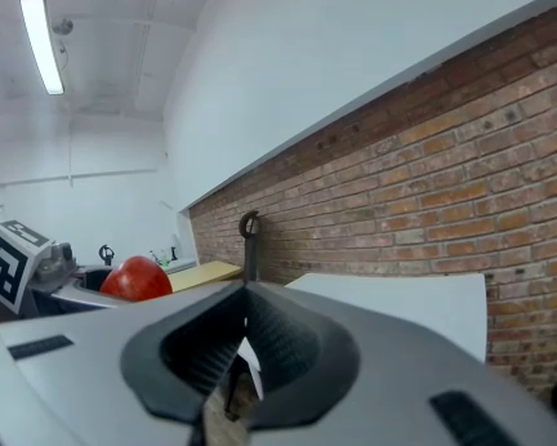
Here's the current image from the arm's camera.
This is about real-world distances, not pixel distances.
The distance of pixel [401, 135] from pixel [420, 281] is about 20.5 inches.
The distance from pixel [136, 250] to pixel [312, 65] is 100.9 inches.
Comparing pixel [111, 188] and pixel [433, 244], the more distant object is pixel [111, 188].
